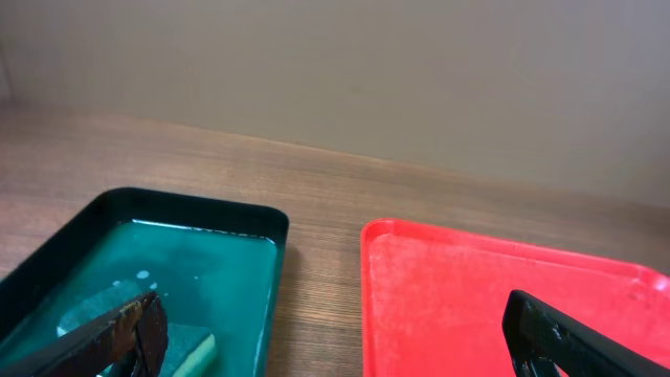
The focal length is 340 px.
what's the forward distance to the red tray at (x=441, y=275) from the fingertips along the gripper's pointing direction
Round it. 9 inches along the approach axis.
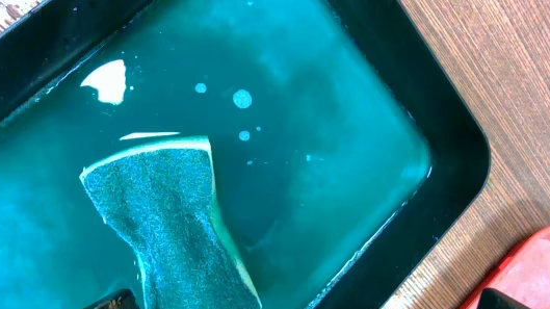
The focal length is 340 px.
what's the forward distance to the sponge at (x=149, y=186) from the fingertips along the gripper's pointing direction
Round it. 2 inches along the approach axis.
